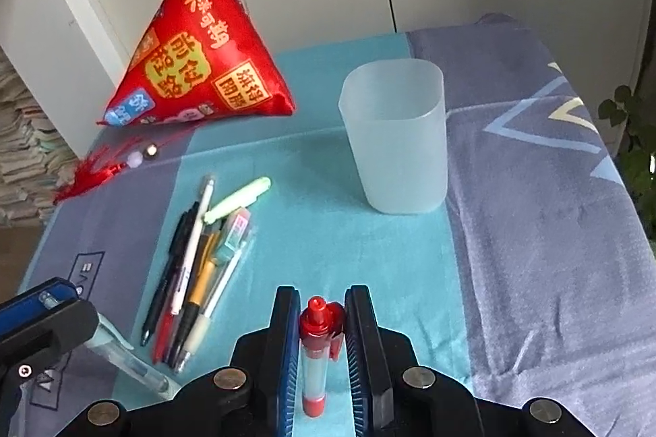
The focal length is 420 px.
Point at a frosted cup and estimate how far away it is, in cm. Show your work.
Position in the image: (390, 102)
Edges: (389, 60), (396, 213)
Span in pixels = sqrt((396 - 389)**2 + (213 - 60)**2) = 153 px
Actual span ~ 11.3 cm
Distance = focal length * actual span / span in pixels = 420 * 11.3 / 153 = 31.0 cm
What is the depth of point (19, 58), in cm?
67.5
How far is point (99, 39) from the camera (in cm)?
68.1
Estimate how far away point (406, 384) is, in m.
0.076
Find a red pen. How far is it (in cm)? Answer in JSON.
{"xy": [322, 318], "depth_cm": 11.1}
